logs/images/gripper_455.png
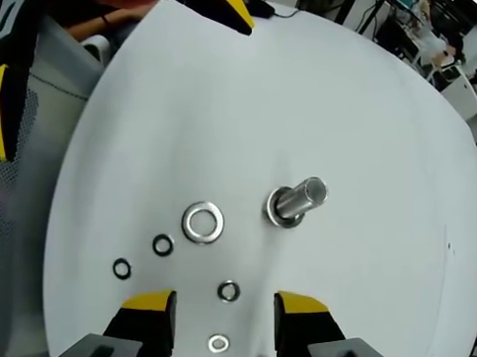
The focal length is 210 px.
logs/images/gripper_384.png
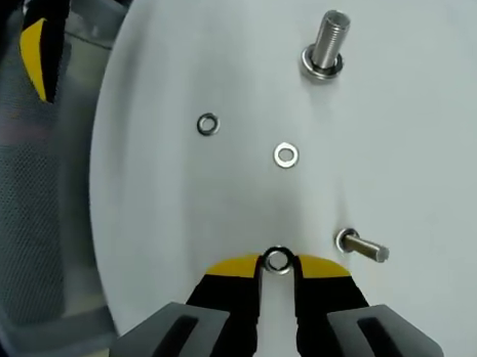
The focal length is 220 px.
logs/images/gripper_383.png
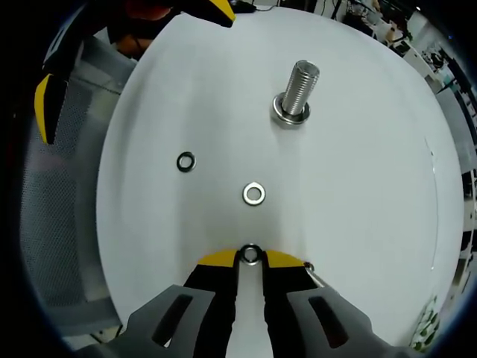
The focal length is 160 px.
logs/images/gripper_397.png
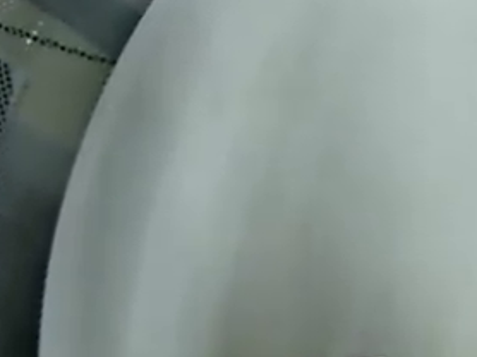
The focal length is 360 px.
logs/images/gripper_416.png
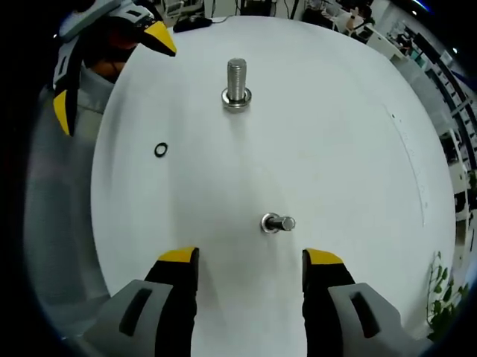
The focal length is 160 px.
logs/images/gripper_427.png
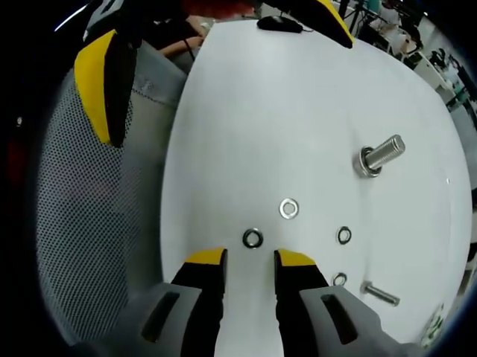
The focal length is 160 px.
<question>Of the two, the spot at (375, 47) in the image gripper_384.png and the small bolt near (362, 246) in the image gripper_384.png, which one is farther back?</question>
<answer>The spot at (375, 47) in the image gripper_384.png.</answer>
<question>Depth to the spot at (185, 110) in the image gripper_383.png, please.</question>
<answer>14.8 centimetres.</answer>
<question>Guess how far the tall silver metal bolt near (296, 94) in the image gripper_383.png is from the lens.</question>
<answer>10.2 centimetres.</answer>
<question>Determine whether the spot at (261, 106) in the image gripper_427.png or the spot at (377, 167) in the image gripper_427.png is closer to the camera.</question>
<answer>The spot at (377, 167) in the image gripper_427.png.</answer>
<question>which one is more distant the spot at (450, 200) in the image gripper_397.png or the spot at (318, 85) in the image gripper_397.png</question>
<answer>The spot at (318, 85) in the image gripper_397.png.</answer>
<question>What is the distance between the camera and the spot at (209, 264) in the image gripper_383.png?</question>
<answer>8.2 centimetres.</answer>
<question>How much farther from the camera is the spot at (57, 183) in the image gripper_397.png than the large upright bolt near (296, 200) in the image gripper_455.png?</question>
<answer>10.3 centimetres.</answer>
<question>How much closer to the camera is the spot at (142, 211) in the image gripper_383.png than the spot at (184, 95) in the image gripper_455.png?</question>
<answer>8.4 centimetres.</answer>
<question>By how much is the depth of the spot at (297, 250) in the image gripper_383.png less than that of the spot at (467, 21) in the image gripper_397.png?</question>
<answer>2.1 centimetres.</answer>
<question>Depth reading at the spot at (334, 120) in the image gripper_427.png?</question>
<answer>16.4 centimetres.</answer>
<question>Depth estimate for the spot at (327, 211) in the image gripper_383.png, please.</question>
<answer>12.7 centimetres.</answer>
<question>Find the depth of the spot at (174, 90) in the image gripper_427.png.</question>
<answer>20.7 centimetres.</answer>
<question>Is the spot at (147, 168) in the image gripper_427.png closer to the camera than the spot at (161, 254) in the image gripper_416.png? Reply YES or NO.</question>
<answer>NO.</answer>
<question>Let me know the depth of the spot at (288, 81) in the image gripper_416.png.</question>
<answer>20.2 centimetres.</answer>
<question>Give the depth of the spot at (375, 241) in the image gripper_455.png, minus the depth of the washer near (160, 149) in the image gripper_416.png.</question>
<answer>2.7 centimetres.</answer>
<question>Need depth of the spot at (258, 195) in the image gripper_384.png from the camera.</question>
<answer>16.1 centimetres.</answer>
